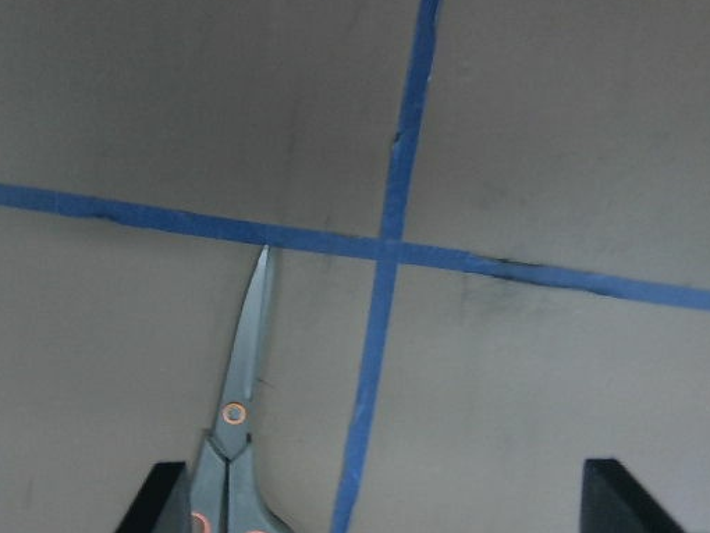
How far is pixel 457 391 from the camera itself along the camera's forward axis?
315 millimetres

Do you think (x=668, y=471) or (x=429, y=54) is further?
(x=668, y=471)

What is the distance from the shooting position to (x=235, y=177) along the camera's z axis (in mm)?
288

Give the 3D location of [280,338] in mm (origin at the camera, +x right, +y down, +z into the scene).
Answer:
(-35, 34, 304)

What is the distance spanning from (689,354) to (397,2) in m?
0.218

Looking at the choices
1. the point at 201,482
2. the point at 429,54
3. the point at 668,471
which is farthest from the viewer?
the point at 668,471

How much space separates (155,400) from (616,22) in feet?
0.891

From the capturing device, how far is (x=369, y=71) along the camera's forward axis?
0.284 m

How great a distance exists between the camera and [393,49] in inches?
11.16

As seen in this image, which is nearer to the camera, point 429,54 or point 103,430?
point 429,54

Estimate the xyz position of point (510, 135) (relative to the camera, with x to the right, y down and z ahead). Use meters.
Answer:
(0.070, -0.059, 0.295)

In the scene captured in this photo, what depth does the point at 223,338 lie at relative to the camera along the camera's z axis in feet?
0.990

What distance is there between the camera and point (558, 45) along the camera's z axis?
0.289 m

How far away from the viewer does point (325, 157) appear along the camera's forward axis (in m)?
0.289

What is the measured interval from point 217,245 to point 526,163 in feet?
0.478

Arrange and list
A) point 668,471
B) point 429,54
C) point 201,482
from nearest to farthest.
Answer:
point 429,54 < point 201,482 < point 668,471

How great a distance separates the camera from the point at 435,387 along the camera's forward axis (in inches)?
12.35

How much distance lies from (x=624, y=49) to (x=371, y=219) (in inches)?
5.28

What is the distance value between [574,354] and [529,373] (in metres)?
0.023

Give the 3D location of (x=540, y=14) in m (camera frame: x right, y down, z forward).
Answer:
(0.080, -0.109, 0.286)

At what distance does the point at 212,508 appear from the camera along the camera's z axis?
307 mm

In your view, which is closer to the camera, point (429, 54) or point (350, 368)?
point (429, 54)

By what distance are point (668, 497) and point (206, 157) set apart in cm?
28.8
